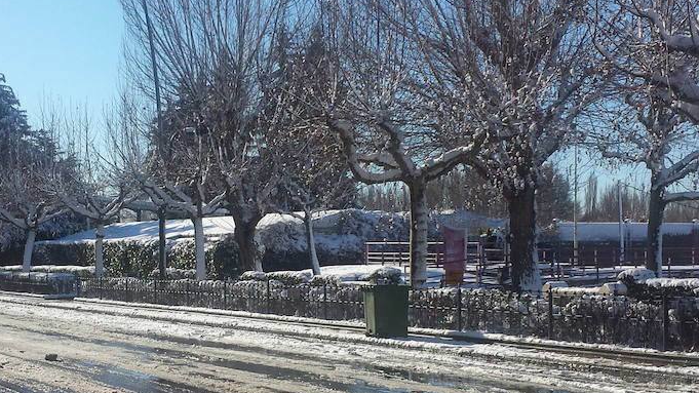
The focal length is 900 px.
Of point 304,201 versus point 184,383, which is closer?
point 184,383

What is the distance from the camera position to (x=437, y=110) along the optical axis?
66.2 feet

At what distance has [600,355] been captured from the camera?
15373mm

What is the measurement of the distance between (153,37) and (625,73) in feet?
54.2

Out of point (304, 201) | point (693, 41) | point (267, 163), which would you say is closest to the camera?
point (693, 41)

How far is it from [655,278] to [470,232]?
31838 mm

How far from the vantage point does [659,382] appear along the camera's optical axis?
1270 cm

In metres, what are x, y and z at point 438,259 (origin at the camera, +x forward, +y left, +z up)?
(40.55, -3.90, -2.79)

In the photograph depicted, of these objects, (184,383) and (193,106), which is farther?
(193,106)

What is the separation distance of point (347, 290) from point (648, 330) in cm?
820

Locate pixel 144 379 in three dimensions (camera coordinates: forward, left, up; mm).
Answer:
(11780, 2747, -2445)

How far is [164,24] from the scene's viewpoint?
2944cm

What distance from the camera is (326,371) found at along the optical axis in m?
13.1

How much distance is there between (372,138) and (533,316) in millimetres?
6662

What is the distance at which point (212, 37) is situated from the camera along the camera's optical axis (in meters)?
28.6

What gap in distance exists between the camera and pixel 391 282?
19.6 meters

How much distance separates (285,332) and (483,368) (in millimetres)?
6653

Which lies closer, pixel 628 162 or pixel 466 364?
pixel 466 364

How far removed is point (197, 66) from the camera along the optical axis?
29.1m

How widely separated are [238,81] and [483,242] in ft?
50.4

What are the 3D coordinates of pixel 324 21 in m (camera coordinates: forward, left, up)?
(25.18, 0.72, 4.83)

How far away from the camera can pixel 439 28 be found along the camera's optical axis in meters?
20.6

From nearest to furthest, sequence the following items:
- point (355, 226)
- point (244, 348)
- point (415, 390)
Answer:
point (415, 390), point (244, 348), point (355, 226)
